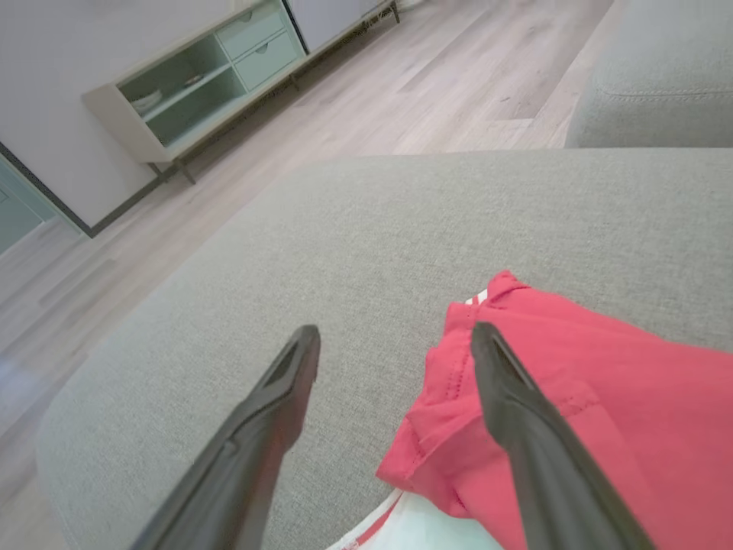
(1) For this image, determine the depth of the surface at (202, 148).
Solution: Looks like 2.3 meters.
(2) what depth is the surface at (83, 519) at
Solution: Approximately 0.3 meters.
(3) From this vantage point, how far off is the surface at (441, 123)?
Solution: About 1.3 meters.
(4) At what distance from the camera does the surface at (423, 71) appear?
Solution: Somewhere near 1.8 meters.
